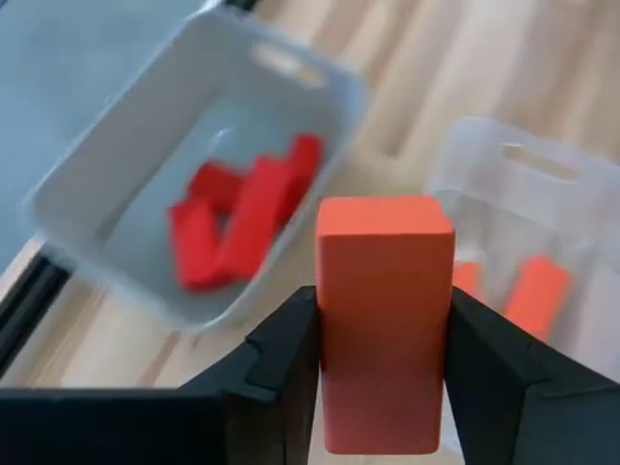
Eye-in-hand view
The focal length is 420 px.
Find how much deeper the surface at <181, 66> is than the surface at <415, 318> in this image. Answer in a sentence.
From the viewpoint, the surface at <181, 66> is farther than the surface at <415, 318> by approximately 22 centimeters.
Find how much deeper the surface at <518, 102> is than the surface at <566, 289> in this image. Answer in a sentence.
From the viewpoint, the surface at <518, 102> is farther than the surface at <566, 289> by approximately 5 centimeters.
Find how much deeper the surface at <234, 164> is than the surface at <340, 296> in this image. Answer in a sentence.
From the viewpoint, the surface at <234, 164> is farther than the surface at <340, 296> by approximately 25 centimeters.
